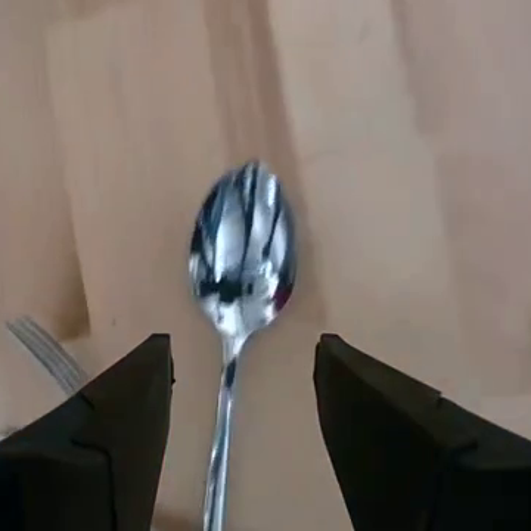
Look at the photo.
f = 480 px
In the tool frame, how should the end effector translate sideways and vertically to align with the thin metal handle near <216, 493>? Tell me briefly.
Shift 0.5 centimeters to the left and 9.0 centimeters down.
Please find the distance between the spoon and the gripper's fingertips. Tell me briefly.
Close to 6.3 centimeters.
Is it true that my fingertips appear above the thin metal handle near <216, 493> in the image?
Yes.
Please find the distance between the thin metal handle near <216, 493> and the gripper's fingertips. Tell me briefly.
Close to 10.1 centimeters.
